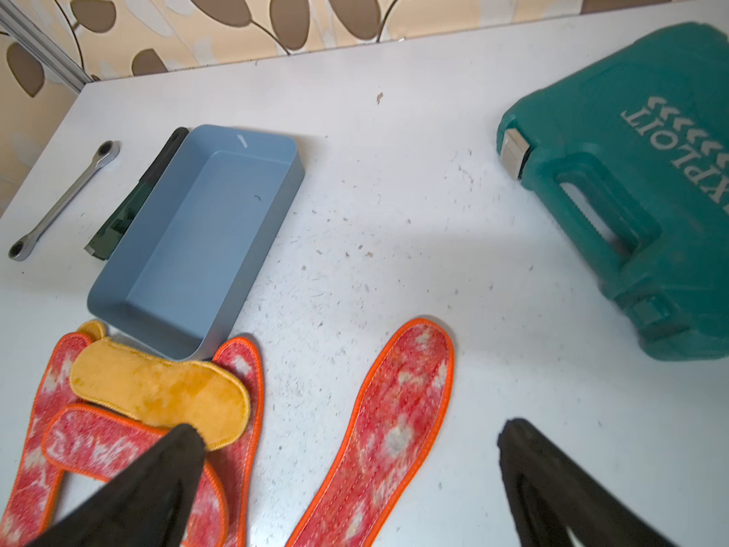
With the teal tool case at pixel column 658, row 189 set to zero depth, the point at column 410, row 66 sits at 18.3 cm.
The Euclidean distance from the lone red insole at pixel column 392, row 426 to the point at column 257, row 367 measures 14.8 cm.
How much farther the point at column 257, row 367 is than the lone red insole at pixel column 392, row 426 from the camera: 4.7 cm.
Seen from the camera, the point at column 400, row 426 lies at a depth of 26.5 cm.
